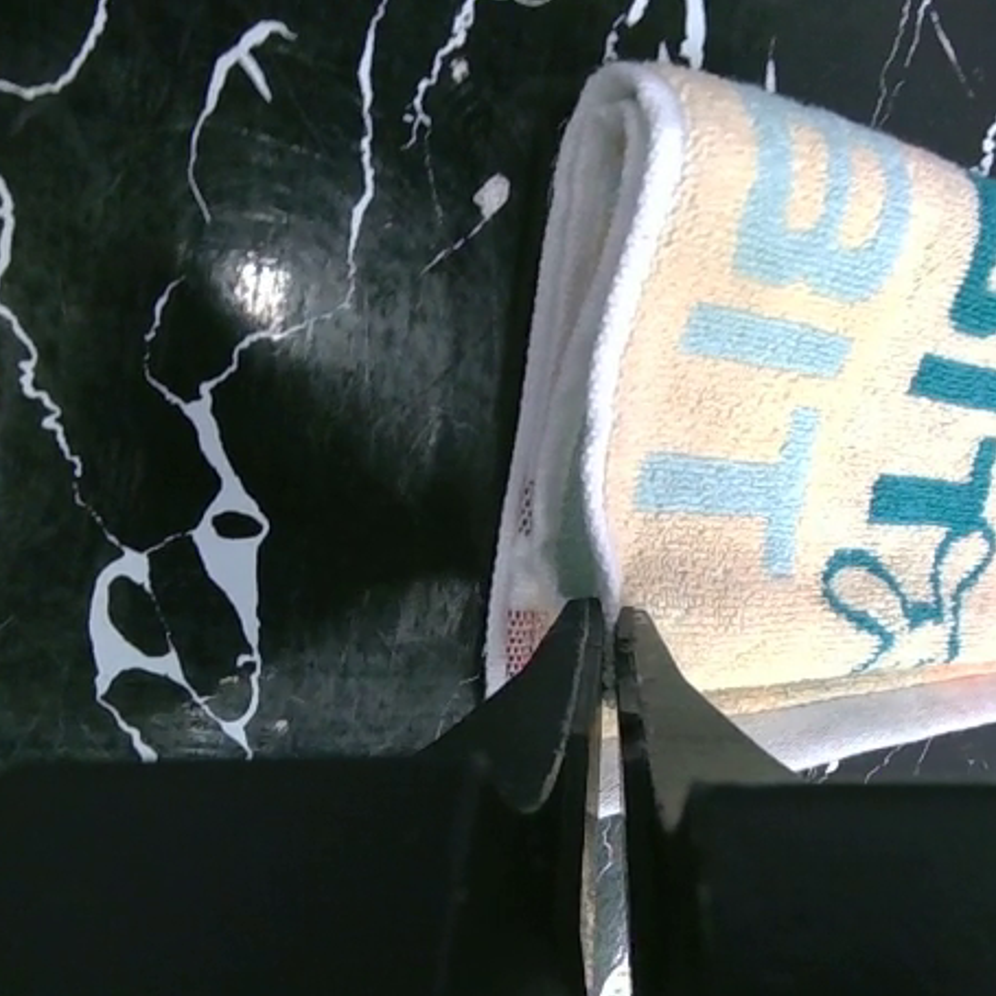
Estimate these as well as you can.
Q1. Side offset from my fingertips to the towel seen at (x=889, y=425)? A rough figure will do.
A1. 6 cm right

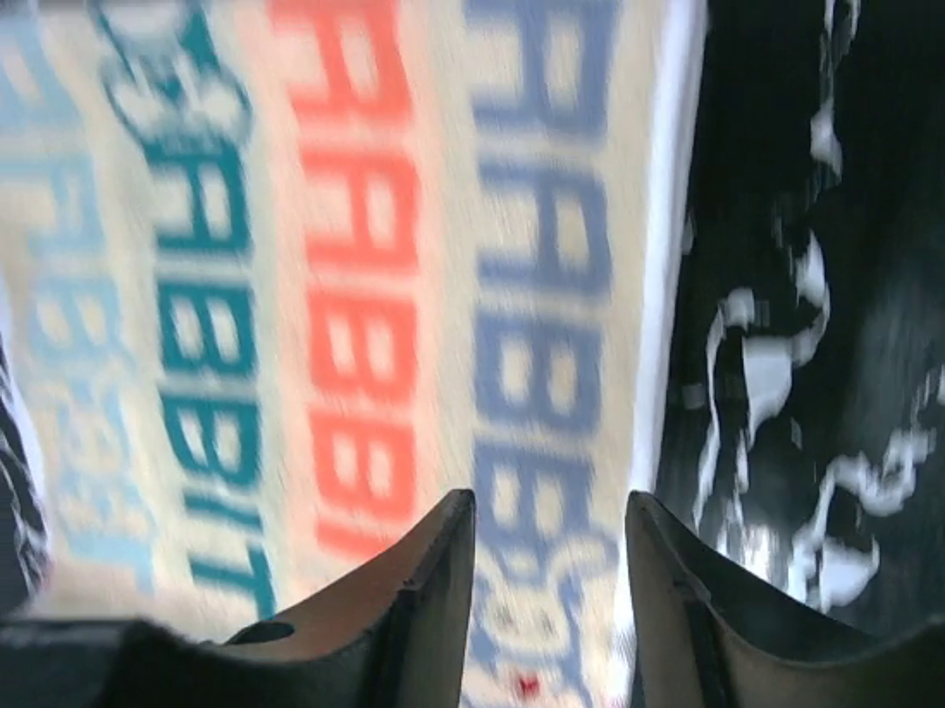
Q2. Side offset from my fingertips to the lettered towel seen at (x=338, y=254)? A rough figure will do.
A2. 7 cm left

